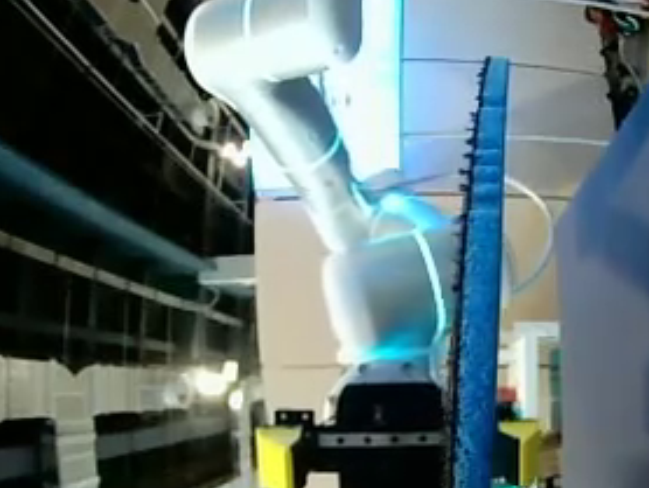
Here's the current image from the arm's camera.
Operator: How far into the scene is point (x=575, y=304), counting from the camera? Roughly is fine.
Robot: It's roughly 88 centimetres from the lens.
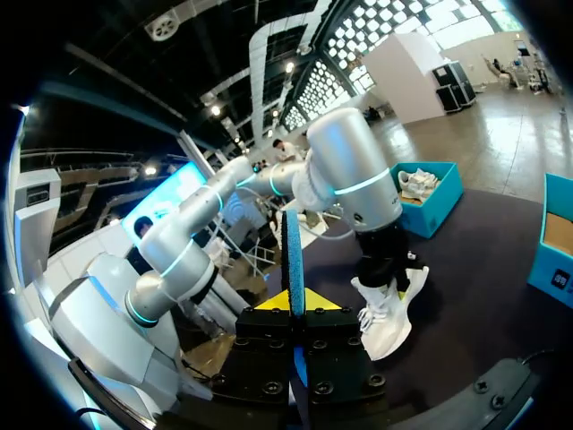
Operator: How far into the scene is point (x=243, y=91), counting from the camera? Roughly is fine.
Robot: It's roughly 579 centimetres from the lens.
